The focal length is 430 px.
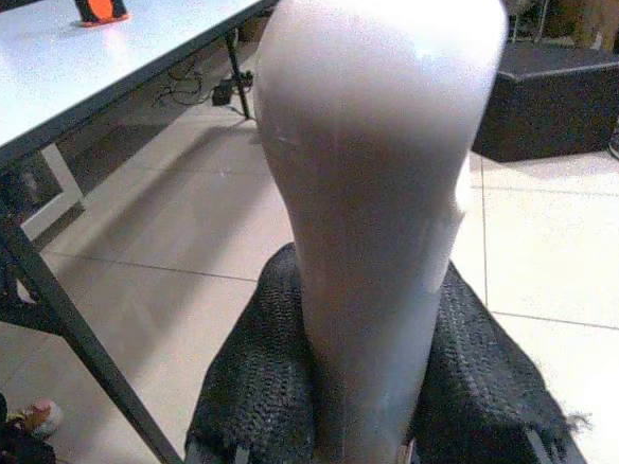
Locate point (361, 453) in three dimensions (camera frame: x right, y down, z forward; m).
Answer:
(0.008, 0.035, 0.067)

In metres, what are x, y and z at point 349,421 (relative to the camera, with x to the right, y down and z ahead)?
(0.006, 0.028, 0.064)

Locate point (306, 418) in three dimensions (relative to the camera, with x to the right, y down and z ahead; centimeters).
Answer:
(0.0, 2.6, 6.0)

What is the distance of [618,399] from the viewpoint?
2.549 feet

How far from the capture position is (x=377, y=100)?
58mm

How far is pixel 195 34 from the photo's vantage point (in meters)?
0.56

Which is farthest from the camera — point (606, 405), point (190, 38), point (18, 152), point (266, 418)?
point (606, 405)

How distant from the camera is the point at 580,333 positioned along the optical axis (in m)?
0.89

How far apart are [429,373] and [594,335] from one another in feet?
3.33

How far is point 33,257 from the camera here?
43.9cm

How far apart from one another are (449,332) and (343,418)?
0.02 meters

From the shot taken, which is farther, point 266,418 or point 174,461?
point 174,461

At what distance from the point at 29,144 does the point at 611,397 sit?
97.0cm

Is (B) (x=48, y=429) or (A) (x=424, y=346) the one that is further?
(B) (x=48, y=429)

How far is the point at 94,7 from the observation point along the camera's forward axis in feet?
2.26

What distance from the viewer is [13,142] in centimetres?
35.5

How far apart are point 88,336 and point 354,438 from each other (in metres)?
0.53

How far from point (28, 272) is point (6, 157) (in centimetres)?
13.2

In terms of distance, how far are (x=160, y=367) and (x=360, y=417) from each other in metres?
0.98

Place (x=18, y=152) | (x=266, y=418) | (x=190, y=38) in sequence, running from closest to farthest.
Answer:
(x=266, y=418) → (x=18, y=152) → (x=190, y=38)

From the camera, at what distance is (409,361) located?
0.06 m

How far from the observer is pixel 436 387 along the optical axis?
0.06 metres
